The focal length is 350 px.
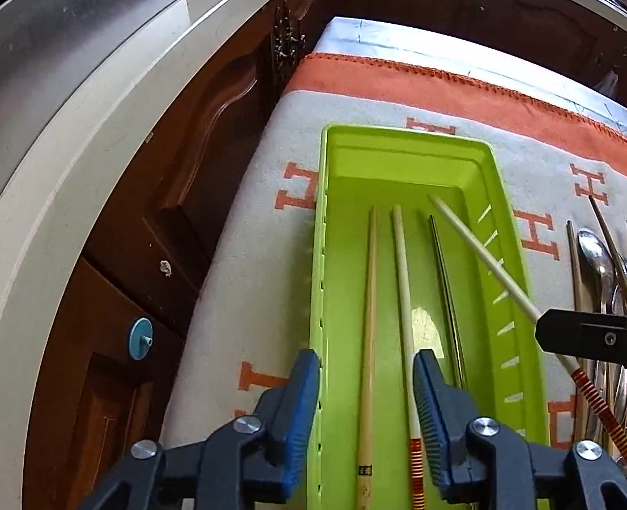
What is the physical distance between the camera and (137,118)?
0.182m

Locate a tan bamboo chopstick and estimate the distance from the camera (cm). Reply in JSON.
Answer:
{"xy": [370, 321], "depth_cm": 19.7}

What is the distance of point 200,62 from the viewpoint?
0.752 feet

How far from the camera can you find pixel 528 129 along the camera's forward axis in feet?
0.950

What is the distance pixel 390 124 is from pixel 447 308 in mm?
168

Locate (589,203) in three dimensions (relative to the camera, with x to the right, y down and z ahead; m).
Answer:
(0.253, -0.053, 0.247)

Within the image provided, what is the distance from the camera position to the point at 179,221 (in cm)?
31.7

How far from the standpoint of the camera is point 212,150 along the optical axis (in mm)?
349

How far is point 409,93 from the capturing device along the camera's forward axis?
304mm

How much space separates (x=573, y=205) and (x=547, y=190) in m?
0.030

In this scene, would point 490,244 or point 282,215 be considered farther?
point 282,215

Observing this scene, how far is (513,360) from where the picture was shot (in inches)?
6.34

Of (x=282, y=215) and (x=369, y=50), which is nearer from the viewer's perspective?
(x=282, y=215)

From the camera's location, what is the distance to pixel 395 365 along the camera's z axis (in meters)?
0.186

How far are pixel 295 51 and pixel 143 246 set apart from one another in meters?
0.401

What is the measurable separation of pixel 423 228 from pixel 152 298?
0.754ft

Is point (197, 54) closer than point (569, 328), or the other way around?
point (569, 328)

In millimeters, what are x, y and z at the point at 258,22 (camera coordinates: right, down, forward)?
(-73, -271, 340)

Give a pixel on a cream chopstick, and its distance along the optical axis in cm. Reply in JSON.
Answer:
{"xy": [404, 286], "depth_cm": 20.7}

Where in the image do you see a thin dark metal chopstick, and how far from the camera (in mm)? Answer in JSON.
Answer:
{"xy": [448, 297], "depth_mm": 203}
